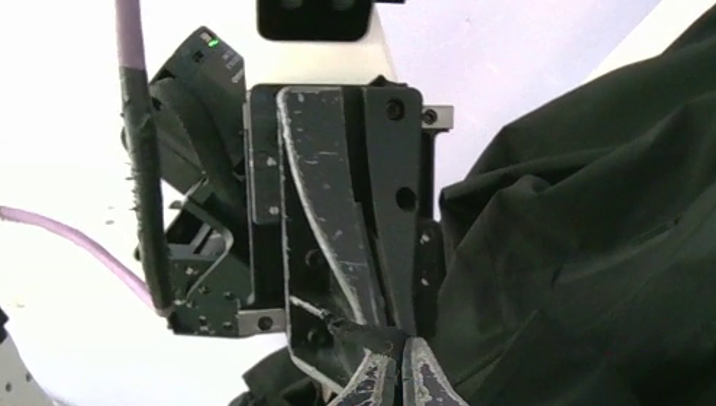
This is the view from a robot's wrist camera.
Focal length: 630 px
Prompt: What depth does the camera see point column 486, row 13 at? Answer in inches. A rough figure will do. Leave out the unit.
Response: 26

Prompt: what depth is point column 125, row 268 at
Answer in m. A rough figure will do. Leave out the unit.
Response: 0.35

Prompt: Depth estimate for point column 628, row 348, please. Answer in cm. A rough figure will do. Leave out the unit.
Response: 29

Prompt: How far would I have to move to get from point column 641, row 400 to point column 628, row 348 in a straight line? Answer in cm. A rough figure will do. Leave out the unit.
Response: 3

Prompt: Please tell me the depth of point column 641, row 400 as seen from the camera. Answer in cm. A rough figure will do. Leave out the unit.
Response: 27

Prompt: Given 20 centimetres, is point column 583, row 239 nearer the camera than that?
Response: no

